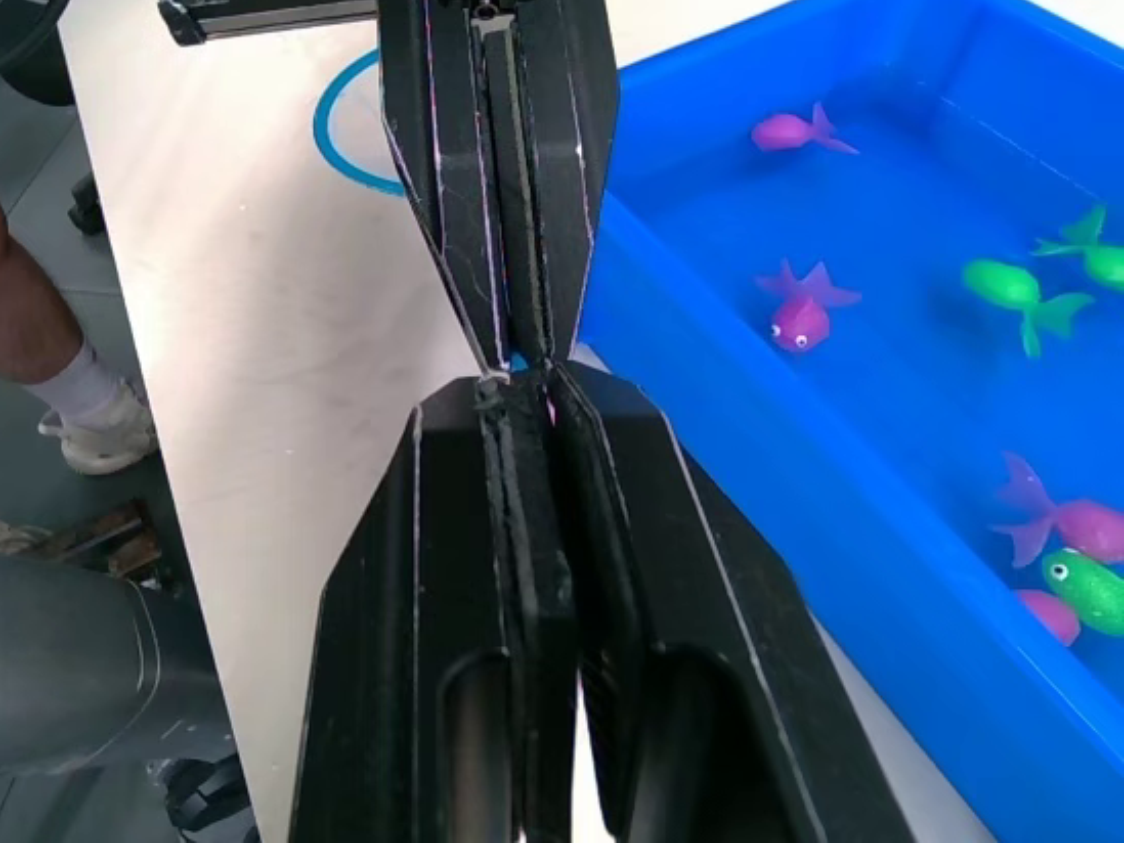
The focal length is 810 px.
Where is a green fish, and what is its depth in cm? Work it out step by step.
Pixel: (1008, 285)
Endpoints: (971, 290), (1069, 330)
Span in pixels = √((1069 − 971)² + (330 − 290)²) = 106 px
Real span ≈ 3.4 cm
Depth = focal length × real span ÷ span in pixels = 810 × 3.4 ÷ 106 = 26.0 cm
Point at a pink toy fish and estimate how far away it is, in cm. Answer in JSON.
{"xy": [799, 326], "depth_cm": 27.1}
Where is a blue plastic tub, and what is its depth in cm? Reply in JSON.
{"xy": [858, 449], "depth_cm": 19.1}
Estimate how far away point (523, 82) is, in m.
0.116
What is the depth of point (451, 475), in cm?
6.9
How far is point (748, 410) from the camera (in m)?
0.222
